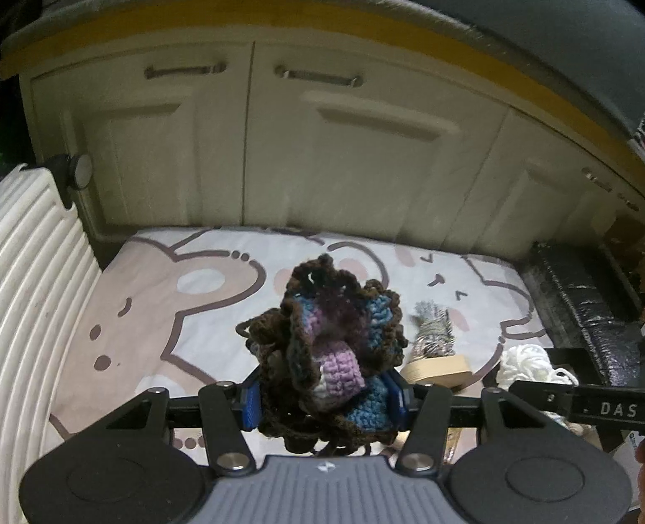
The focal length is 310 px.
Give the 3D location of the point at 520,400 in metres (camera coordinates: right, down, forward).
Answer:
(0.063, 0.042, 0.077)

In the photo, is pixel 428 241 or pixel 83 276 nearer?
pixel 83 276

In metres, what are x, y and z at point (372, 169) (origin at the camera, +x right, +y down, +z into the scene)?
(0.072, -0.135, 0.434)

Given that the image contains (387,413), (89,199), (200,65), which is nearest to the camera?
(387,413)

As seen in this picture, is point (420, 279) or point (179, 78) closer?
point (179, 78)

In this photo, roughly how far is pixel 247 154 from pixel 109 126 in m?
0.216

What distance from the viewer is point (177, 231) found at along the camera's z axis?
455 millimetres

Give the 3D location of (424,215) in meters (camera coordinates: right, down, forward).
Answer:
(0.169, -0.081, 0.497)

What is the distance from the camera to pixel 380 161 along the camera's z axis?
42.6 centimetres

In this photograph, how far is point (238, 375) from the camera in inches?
12.24

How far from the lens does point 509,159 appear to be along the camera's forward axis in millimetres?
413

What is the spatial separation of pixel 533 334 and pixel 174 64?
671 millimetres

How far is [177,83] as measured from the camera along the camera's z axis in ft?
1.036

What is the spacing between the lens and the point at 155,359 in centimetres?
30.4

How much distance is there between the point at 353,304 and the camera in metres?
0.123

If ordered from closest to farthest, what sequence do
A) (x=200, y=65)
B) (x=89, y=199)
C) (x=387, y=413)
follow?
(x=387, y=413) → (x=200, y=65) → (x=89, y=199)

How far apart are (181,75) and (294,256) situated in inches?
11.96

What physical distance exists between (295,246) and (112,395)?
1.072 feet

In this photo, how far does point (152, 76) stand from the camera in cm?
30.0

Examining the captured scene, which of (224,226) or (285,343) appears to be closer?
(285,343)

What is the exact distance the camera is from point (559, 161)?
40.3cm

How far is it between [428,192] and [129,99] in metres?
0.461

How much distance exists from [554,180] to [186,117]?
597mm
